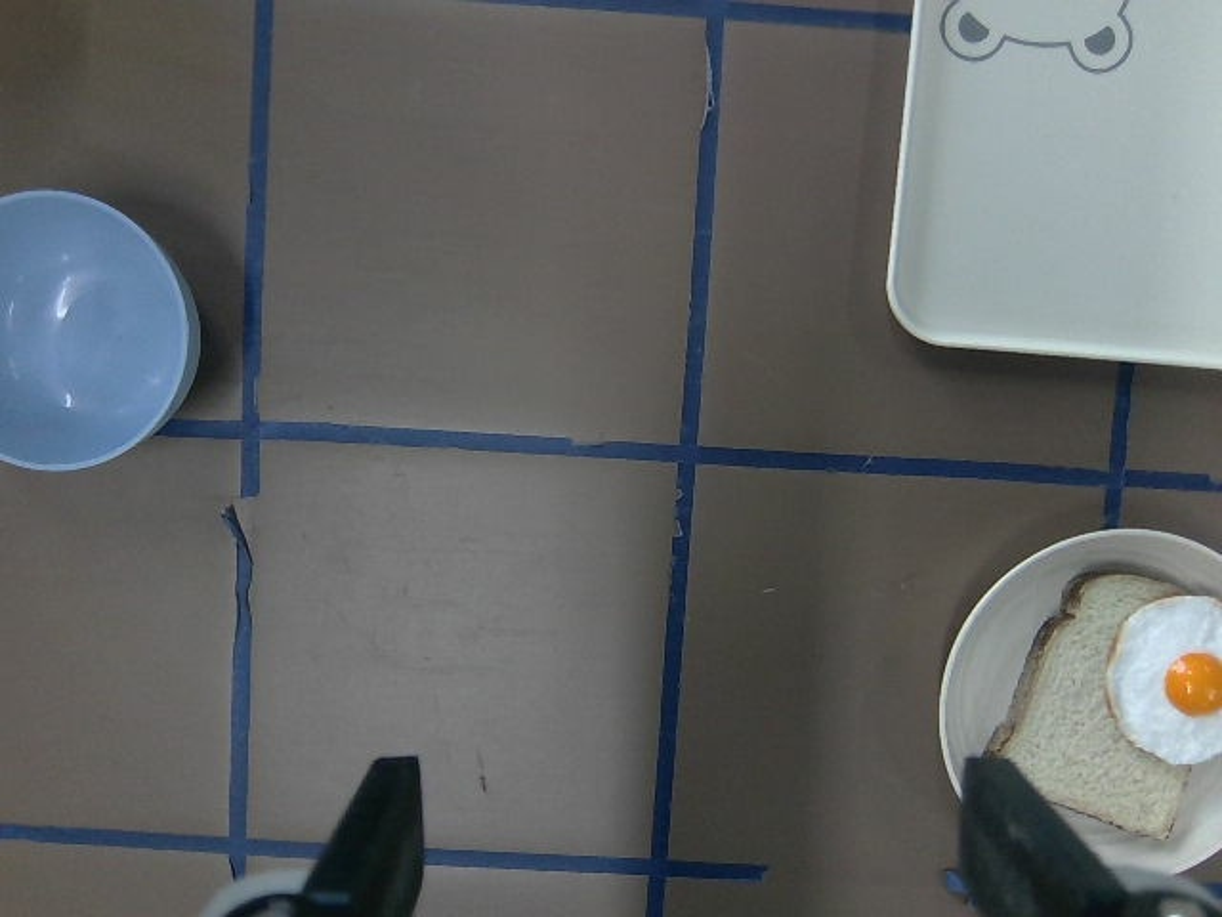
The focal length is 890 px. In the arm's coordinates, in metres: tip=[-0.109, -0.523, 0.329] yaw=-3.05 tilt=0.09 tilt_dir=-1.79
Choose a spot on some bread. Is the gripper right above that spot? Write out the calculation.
Bread: at (1062, 736)
Where the gripper would land: (628, 547)
Error right in the image ≈ 0.235 m
Error up in the image ≈ -0.108 m
Image right, in the arm's axes = (cos(yaw), sin(yaw)) = (cos(-3.05), sin(-3.05)) = (-0.996, -0.091)
Image up, in the arm's axes = (-sin(yaw), cos(yaw)) = (0.091, -0.996)
Move = error right × image right + error up × image up = 0.235 × (-0.996, -0.091) + (-0.108) × (0.091, -0.996) = (-0.244, 0.086) m
Target = tip + move = (-0.109, -0.523) + (-0.244, 0.086) = (-0.353, -0.437) m
Length of the move = √((-0.244)² + 0.086²) = 0.259 m
Lined up (within 0.02 m)? 0.259 ≥ 0.02, so no
